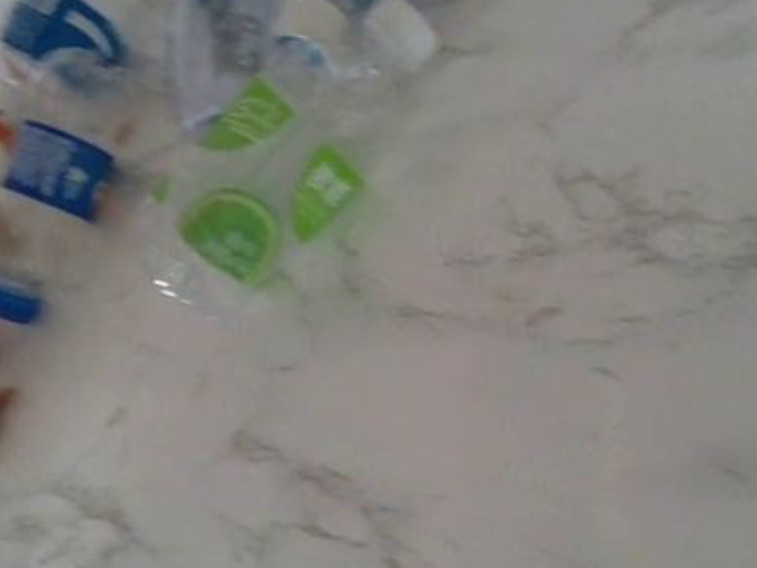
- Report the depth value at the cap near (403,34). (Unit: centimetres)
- Approx. 32.9 cm.
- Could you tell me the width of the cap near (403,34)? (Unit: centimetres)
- Approx. 2.2 cm.
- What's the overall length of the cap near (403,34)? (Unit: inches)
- Approx. 1.3 in.
